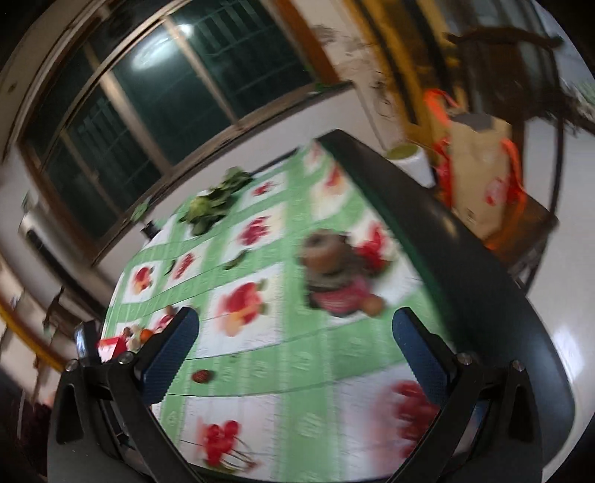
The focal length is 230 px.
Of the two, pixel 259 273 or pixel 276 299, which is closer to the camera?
pixel 276 299

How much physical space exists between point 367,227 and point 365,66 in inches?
53.34

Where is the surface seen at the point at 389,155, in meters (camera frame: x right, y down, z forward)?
(0.529, -0.500, 1.126)

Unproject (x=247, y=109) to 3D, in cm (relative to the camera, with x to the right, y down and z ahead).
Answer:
(-32.3, -92.5, 133.3)

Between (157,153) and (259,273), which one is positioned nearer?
(259,273)

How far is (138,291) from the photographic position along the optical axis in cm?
51.8

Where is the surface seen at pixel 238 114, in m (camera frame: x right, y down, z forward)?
(-0.363, -0.838, 1.265)

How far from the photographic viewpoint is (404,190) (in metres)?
0.307

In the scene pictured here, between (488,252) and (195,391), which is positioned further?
(195,391)

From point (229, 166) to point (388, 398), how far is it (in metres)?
1.458

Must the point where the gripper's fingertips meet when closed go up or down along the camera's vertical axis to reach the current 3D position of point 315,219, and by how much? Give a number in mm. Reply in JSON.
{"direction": "up", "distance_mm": 79}

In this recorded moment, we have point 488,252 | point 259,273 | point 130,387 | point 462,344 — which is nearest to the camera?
point 130,387

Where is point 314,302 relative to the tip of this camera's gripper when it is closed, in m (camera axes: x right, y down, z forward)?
(0.020, 0.027, 0.120)

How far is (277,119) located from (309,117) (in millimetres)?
191

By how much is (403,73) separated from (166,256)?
1.408 meters

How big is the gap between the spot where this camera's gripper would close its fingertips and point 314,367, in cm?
10.0

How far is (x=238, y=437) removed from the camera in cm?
16.0

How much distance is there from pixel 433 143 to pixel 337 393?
53.56 inches

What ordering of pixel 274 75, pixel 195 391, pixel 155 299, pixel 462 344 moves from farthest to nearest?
pixel 274 75 > pixel 155 299 > pixel 195 391 > pixel 462 344

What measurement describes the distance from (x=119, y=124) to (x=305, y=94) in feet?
4.685

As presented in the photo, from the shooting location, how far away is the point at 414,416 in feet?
0.377

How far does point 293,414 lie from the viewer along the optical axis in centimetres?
16.2

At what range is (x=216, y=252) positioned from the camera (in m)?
0.459

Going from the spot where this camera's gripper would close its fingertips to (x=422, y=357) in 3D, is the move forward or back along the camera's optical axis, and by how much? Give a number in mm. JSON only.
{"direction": "back", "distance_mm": 57}

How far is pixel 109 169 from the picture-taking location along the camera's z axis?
1.377 metres

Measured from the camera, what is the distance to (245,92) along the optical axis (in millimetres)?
1270

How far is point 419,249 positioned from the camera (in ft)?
0.732
